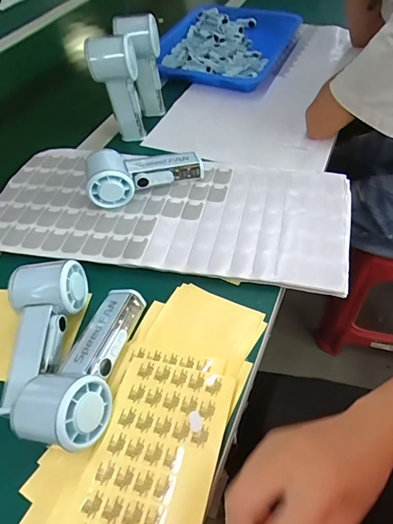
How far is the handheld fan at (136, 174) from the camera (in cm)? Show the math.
Endpoints: (85, 175), (203, 175)
Actual size ≈ 16.3 cm
Apparent size = 203 − 85 = 118 px
Focal length ≈ 370 px
Distance = focal length × actual size / apparent size = 370 × 16.3 / 118 = 51.1 cm
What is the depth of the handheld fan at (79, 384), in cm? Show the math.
Endpoints: (120, 289), (68, 451)
Actual size ≈ 15.7 cm
Apparent size = √((120 − 68)² + (451 − 289)²) = 170 px
Distance = focal length × actual size / apparent size = 370 × 15.7 / 170 = 34.2 cm
